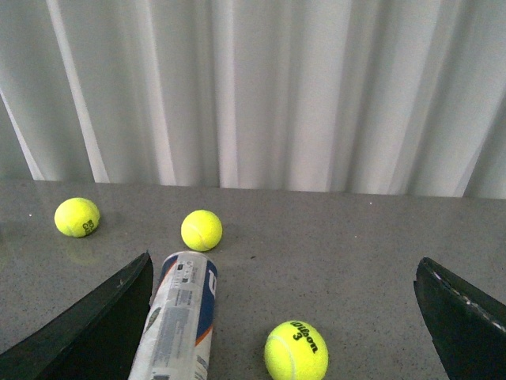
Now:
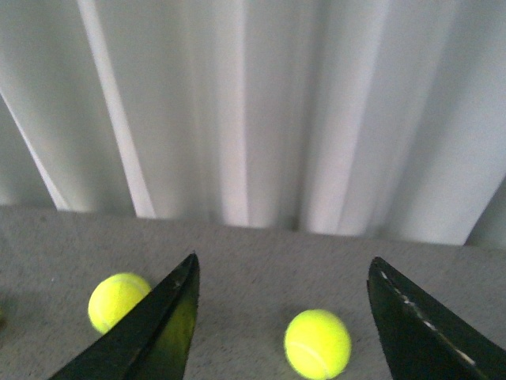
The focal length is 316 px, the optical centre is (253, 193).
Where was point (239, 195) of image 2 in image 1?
[164, 157]
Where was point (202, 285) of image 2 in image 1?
[137, 216]
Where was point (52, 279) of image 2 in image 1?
[29, 215]
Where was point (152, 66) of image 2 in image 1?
[103, 68]
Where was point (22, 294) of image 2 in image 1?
[7, 223]
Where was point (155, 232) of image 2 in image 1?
[107, 190]
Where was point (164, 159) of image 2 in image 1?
[112, 132]
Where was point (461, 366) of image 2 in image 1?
on the gripper
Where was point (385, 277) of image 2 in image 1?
on the gripper
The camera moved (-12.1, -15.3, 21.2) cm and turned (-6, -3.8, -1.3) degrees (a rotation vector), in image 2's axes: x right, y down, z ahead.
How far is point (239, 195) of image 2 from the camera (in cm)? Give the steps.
Same point in image 1: (164, 157)
Lens distortion: small
With the camera's turn undone = (164, 157) rotated by (6, 3.8, 1.3) degrees = (186, 122)
Parallax in y = 122 − 195 = -73 px
Pixels from centre = 122 − 193 = -71 px
Depth = (focal length × move down − pixels from centre × move ahead) ÷ parallax = (316 × (-15.3) − (-71) × 21.2) ÷ (-73) = (-4834.8 − (-1505.2)) ÷ (-73) = -3329.6 ÷ (-73) = 45.6 cm
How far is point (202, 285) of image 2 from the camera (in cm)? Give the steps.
Same point in image 1: (137, 216)
Lens distortion: small
With the camera's turn undone = (137, 216) rotated by (6, 3.8, 1.3) degrees = (160, 180)
Parallax in y = 180 − 285 = -105 px
Pixels from centre = 180 − 193 = -13 px
Depth = (focal length × move down − pixels from centre × move ahead) ÷ parallax = (316 × (-15.3) − (-13) × 21.2) ÷ (-105) = (-4834.8 − (-275.6)) ÷ (-105) = -4559.2 ÷ (-105) = 43.4 cm
